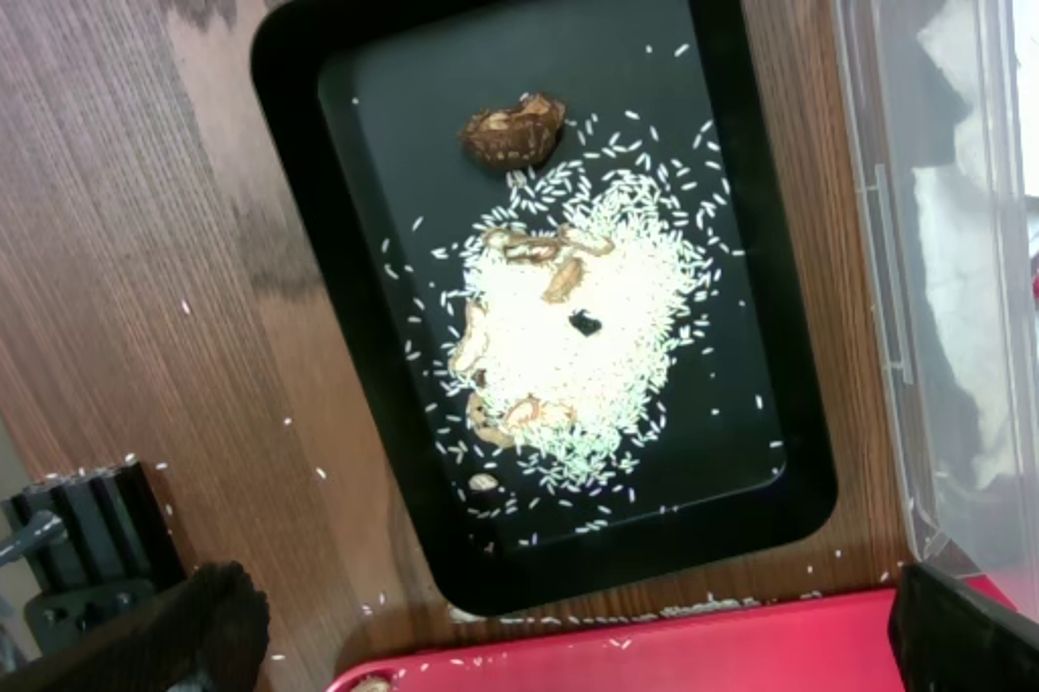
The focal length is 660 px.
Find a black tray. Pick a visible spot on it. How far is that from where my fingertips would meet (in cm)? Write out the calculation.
Where the fingertips would meet: at (572, 597), depth ~ 9.5 cm
Black tray: at (371, 83), depth ~ 28.5 cm
Ahead = object depth - fingertip depth = 28.5 - 9.5 = 19.0 cm
Right of the fingertips ~ -8.9 cm
Down from the fingertips ~ -15.6 cm
Straight-line distance = sqrt(ahead**2 + right**2 + down**2) = sqrt(19.0**2 + (-8.9)**2 + (-15.6)**2) = 26.1 cm
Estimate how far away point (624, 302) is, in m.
0.31
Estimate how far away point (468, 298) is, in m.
0.31
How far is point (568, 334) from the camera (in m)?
0.31
